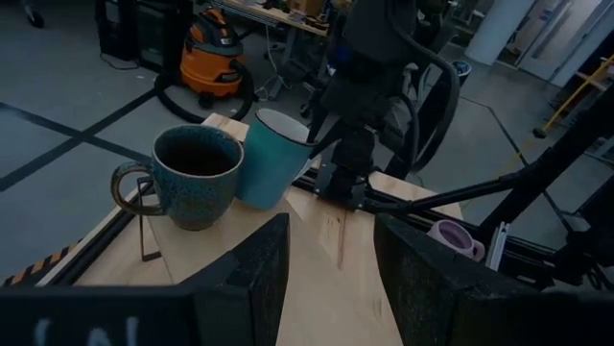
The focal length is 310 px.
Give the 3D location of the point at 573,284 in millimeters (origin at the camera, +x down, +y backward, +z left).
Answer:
(277, -785, -675)

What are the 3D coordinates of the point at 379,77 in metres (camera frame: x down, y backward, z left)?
(-0.106, -0.334, -0.076)

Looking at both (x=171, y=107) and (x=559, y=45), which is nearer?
(x=171, y=107)

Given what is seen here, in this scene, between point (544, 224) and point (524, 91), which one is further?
point (524, 91)

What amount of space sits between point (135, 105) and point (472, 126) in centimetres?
368.0

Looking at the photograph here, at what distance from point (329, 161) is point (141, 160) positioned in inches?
58.32

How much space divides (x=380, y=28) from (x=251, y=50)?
356.1 centimetres

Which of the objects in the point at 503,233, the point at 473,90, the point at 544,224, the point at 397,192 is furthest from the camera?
the point at 473,90

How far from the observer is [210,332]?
4.0 cm

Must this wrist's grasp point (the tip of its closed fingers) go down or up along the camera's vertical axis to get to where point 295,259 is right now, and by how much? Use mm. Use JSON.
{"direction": "down", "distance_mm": 92}

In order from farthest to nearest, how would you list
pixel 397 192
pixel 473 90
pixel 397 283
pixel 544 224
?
pixel 473 90 > pixel 544 224 > pixel 397 192 > pixel 397 283

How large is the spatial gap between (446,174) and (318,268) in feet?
8.702

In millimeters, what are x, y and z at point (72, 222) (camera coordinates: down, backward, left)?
(213, -1418, 1092)

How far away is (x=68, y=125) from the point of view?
1.876 m

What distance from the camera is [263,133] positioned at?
15.00 inches

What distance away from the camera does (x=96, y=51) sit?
2615mm

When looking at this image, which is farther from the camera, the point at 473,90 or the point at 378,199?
the point at 473,90

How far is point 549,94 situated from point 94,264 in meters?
6.868

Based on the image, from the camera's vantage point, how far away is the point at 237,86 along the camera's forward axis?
253.4cm

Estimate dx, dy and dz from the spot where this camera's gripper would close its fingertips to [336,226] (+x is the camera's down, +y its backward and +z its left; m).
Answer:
(0.092, -0.584, -0.051)

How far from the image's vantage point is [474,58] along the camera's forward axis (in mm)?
5283

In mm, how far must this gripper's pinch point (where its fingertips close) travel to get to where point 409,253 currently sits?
35

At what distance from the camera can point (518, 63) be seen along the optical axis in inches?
211.56

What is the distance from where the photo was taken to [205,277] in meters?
0.064

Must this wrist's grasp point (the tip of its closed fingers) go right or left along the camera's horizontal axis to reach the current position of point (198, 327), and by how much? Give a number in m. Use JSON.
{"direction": "left", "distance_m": 0.023}

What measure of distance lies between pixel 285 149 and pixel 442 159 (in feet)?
9.555

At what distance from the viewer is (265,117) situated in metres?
0.420
